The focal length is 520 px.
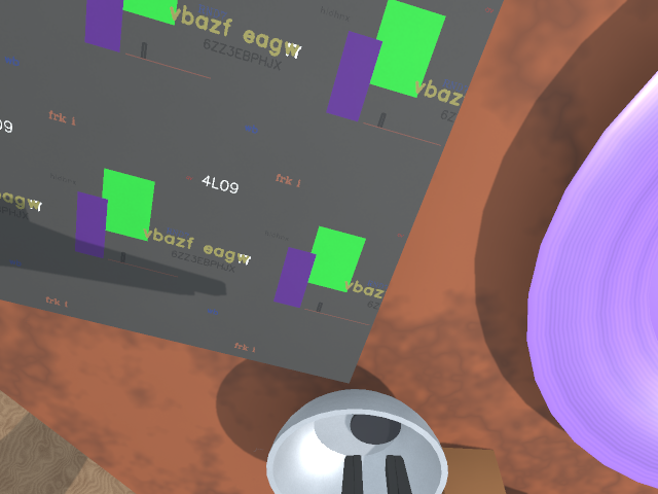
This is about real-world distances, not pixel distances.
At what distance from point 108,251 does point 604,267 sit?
0.628 feet

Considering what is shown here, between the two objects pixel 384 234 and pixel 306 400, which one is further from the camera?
pixel 306 400

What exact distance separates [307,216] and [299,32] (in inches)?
2.30

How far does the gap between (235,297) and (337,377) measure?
0.054 m

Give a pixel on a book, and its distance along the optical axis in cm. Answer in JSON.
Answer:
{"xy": [225, 163], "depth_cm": 17.1}

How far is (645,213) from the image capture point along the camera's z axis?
202 mm

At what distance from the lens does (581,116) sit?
194 mm

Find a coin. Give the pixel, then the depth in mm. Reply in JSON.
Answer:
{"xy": [374, 428], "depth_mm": 267}

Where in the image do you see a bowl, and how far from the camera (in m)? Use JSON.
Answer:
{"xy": [334, 438], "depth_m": 0.276}

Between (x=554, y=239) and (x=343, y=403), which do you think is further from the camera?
(x=343, y=403)

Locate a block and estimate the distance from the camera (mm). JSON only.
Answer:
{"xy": [472, 471], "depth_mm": 268}

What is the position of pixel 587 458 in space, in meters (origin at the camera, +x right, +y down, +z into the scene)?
(0.139, 0.113, 0.282)

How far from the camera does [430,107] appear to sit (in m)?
0.159

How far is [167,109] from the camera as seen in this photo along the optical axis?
0.163 m

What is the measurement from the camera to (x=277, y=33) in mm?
151

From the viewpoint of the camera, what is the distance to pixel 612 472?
28.6 centimetres

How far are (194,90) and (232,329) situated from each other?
0.091 m

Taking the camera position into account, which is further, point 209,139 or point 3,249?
point 3,249

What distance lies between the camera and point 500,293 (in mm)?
233

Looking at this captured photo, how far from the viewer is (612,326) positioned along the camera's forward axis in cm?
22.8

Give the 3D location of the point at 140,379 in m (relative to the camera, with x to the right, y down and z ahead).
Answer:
(-0.096, 0.067, 0.267)
